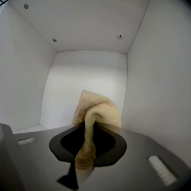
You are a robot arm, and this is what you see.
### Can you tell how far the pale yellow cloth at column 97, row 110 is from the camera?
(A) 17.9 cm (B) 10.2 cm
B

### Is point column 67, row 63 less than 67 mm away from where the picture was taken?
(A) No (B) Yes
A

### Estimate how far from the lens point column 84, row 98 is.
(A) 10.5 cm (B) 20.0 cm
A

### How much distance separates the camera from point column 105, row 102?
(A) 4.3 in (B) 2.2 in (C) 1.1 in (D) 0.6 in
A

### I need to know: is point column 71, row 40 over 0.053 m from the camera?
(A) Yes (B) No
A

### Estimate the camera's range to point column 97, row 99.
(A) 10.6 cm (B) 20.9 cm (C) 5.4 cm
A

